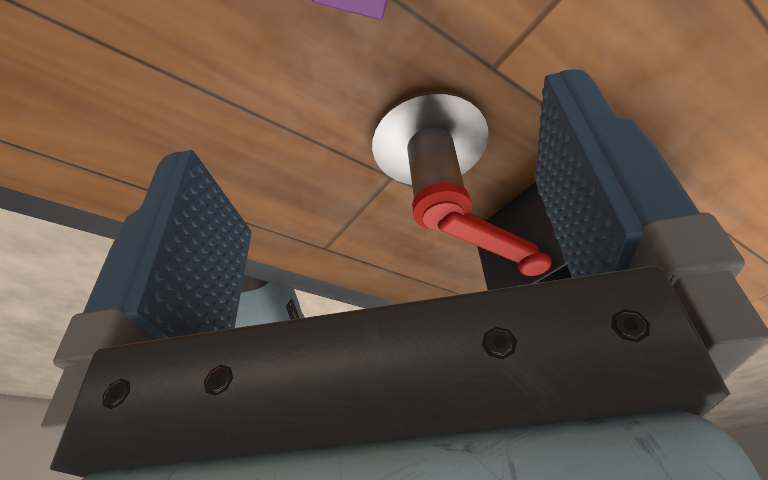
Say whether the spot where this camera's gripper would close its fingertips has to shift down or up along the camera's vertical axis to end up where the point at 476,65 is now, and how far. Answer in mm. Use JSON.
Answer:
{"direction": "up", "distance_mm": 96}

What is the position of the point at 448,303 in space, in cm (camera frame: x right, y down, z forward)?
(1.0, 1.0, 6.8)

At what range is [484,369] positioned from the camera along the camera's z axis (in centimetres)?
6.0

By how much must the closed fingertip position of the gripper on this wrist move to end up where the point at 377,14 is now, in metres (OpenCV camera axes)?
(-0.001, -0.095, 0.098)

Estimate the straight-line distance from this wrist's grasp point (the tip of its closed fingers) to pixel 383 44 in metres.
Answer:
0.182

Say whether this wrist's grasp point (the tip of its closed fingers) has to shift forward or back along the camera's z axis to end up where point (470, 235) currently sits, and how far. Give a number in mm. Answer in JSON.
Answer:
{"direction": "forward", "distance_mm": 171}

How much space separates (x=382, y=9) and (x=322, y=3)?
31mm

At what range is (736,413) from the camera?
437.8cm

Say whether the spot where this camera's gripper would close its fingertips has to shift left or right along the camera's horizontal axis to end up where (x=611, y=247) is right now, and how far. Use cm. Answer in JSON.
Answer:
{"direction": "right", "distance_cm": 4.6}

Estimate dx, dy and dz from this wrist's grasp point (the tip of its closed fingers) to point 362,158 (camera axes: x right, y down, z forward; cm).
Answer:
(-1.5, -4.4, 22.6)

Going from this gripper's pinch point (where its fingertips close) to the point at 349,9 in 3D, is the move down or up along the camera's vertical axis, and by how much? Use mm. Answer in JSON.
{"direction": "up", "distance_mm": 97}

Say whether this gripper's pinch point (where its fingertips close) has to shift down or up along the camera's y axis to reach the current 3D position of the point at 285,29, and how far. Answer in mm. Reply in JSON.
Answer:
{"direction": "up", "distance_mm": 108}

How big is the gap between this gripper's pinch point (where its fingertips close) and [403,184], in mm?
254

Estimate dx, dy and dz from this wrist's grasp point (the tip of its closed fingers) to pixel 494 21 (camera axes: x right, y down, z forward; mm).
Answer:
(72, -114, 143)

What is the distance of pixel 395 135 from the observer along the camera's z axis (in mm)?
326

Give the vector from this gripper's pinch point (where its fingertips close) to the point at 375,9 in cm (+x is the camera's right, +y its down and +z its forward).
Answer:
(-0.2, -9.7, 9.6)

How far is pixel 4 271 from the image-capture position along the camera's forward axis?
1777 mm

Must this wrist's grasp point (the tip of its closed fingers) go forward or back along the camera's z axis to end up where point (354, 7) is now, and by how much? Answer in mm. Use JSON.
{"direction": "forward", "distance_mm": 94}
